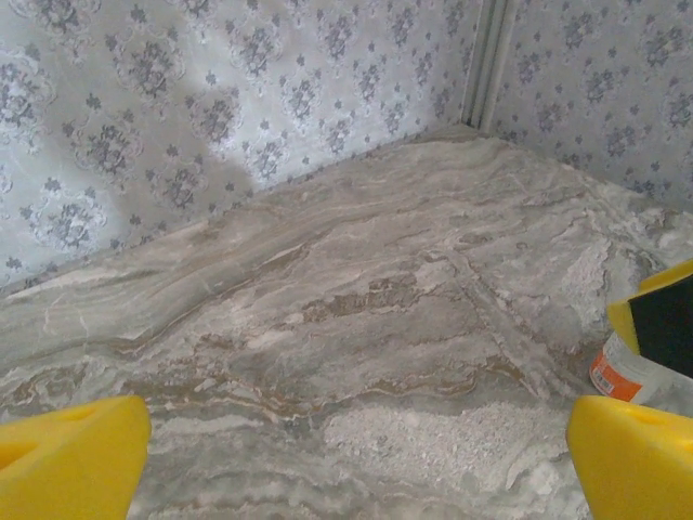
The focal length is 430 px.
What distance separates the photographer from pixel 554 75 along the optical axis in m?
0.661

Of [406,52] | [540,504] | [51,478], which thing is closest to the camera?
[51,478]

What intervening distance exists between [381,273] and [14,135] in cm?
34.7

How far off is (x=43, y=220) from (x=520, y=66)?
2.316 feet

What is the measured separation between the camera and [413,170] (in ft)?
1.980

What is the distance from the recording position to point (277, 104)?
0.513 m

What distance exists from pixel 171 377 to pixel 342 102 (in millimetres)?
416

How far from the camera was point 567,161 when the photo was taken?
700mm

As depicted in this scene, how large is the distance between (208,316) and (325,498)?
0.188 meters

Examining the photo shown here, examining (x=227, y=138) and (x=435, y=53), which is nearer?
(x=227, y=138)

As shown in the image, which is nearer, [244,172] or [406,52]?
[244,172]

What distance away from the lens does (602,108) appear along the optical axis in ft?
2.061

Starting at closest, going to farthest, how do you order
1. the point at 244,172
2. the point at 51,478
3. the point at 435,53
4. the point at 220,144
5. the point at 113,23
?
the point at 51,478, the point at 113,23, the point at 220,144, the point at 244,172, the point at 435,53

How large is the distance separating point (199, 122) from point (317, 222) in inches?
6.62

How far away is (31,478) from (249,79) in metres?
0.481

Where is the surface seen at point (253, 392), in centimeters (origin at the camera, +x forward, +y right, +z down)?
(32.2, -7.4, 10.0)

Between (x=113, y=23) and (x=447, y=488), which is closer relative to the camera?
(x=447, y=488)

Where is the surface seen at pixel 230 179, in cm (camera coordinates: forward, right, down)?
(52.0, -14.9, -10.0)

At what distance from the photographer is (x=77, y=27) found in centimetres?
35.2

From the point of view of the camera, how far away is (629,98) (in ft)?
1.955

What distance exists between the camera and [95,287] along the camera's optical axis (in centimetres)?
40.4

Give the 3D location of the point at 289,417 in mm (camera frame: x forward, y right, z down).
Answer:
(308, -45, 114)

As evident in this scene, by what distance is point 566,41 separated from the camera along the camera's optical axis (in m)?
0.629
